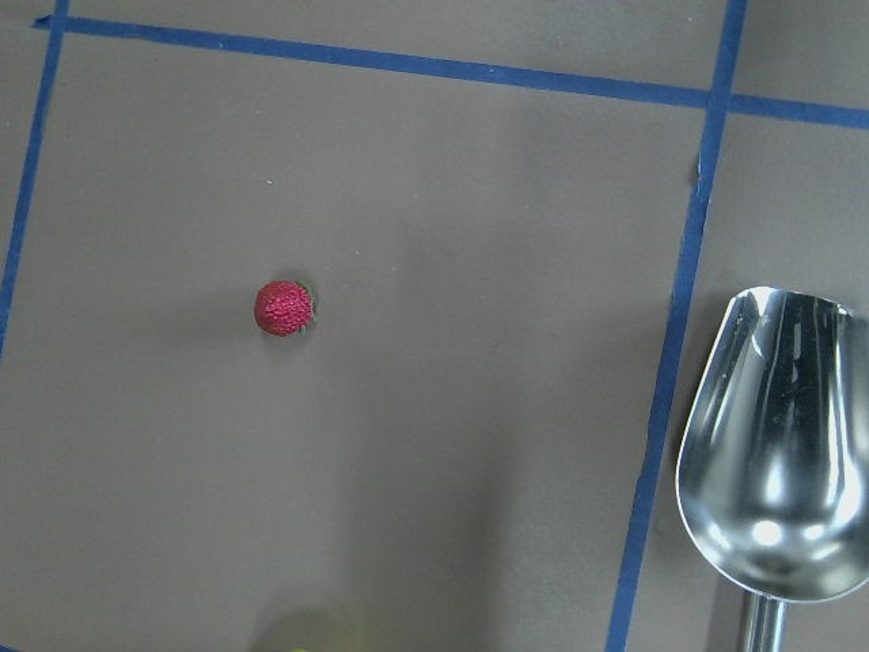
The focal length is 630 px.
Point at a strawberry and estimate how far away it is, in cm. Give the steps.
Pixel: (285, 309)
Endpoints: (254, 308), (314, 308)
Size in the image = 314 - 254 = 60 px
Real size ~ 3.2 cm
Distance from the camera = focal length * real size / size in the image = 630 * 3.2 / 60 = 33.6 cm
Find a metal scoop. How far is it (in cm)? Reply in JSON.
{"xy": [781, 448], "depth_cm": 30.2}
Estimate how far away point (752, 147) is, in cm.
32.9
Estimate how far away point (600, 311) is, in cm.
33.9
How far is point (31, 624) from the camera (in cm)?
38.6
